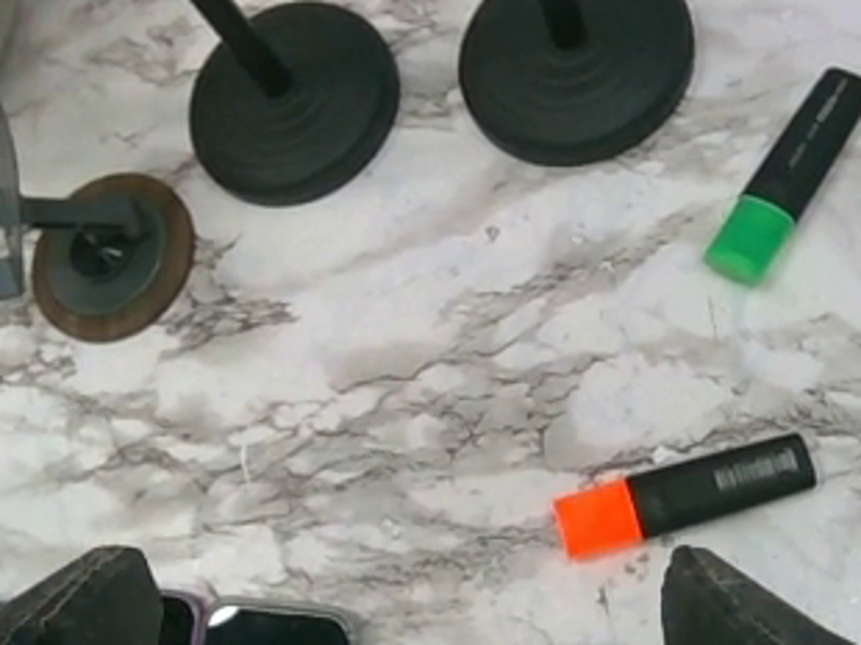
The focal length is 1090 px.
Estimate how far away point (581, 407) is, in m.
0.481
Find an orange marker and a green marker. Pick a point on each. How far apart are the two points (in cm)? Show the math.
Orange marker: pixel (687, 496), depth ≈ 44.2 cm
Green marker: pixel (792, 176), depth ≈ 46.6 cm
Gap in the image plane ≈ 14.5 cm
Depth gap = 46.6 - 44.2 = 2.4 cm
Straight-line distance = sqrt(gap in the image plane^2 + depth gap^2) = sqrt(14.5^2 + 2.4^2) = 14.7 cm
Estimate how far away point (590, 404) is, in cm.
48.0
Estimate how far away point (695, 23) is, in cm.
51.5
